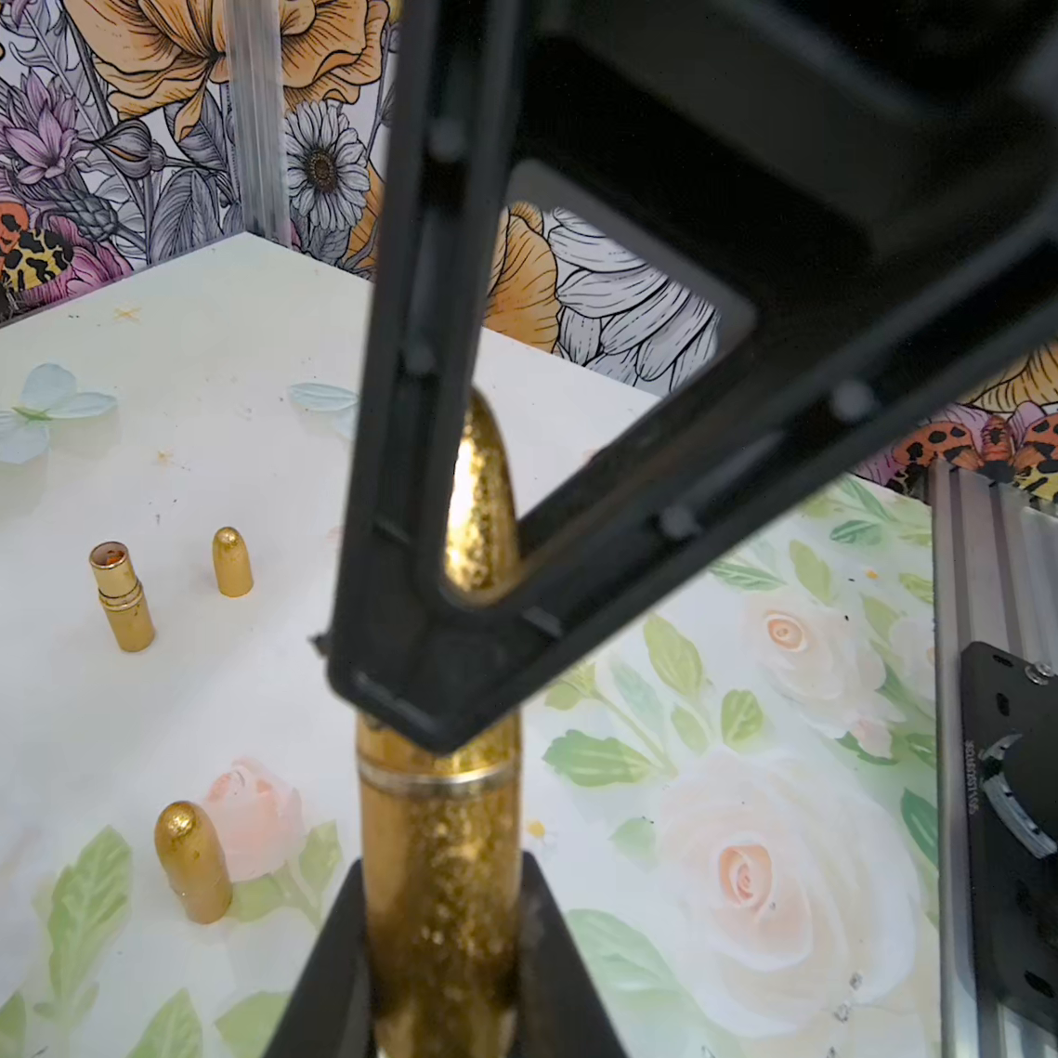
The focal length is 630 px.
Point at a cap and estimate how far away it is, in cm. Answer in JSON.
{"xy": [195, 861], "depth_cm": 21.4}
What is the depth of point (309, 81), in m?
0.65
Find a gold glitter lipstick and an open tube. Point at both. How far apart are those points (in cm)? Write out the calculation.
Gold glitter lipstick: at (441, 847), depth ≈ 7.1 cm
Open tube: at (121, 596), depth ≈ 30.4 cm
Gap across the image ≈ 15.8 cm
Depth gap = 30.4 - 7.1 = 23.3 cm
Distance = √(gap across the image² + depth gap²) = √(15.8² + 23.3²) = 28.2 cm
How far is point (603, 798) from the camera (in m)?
0.30
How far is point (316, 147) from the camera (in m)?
0.69
